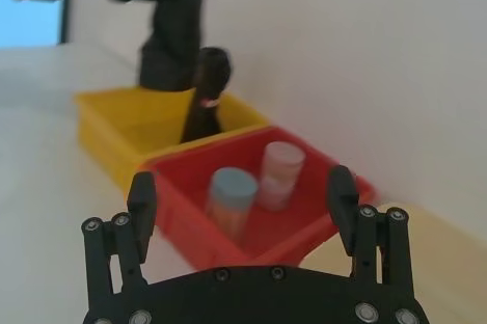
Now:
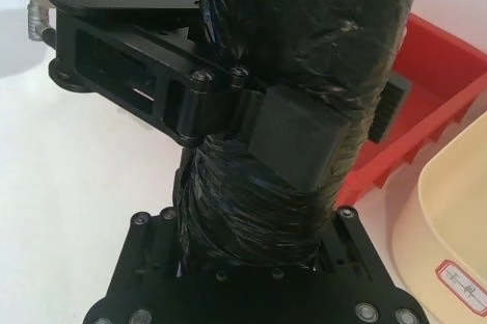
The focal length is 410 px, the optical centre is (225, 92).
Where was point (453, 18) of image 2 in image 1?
[338, 150]
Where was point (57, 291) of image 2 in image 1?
out of view
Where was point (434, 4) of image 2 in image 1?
[325, 139]
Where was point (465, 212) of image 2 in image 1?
hidden
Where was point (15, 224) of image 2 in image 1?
out of view
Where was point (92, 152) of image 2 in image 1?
[32, 242]
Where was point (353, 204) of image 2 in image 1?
hidden
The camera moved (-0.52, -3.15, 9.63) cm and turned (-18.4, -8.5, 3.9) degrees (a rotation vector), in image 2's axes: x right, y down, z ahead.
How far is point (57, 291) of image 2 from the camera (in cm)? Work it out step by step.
In image 1: out of view, so can't triangulate
Depth ≈ 27.9 cm
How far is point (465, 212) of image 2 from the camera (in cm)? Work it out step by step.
In image 1: hidden, so can't triangulate
Depth ≈ 35.2 cm
